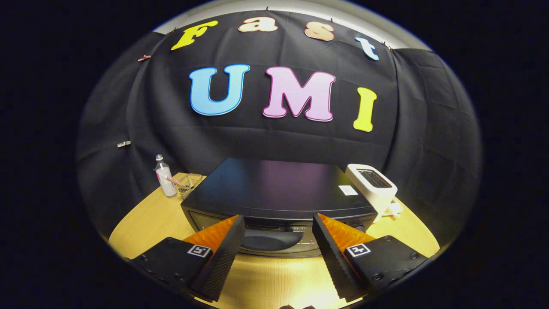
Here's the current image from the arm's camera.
### Point [217, 199] is how far from the camera? Say it as you would aloud.
nineteen centimetres

### Point [333, 179] is how far from the camera? Say it as you would aloud.
twenty-eight centimetres

### Point [352, 205] is how far from the camera? Say it as you would aloud.
nineteen centimetres

### Point [255, 67] is how far from the camera? Say it as you would aloud.
fifty-three centimetres

### Point [298, 210] is how far from the camera? Say it as you would aloud.
eighteen centimetres

### Point [294, 98] is how far from the camera? Say it as you would aloud.
sixty-two centimetres

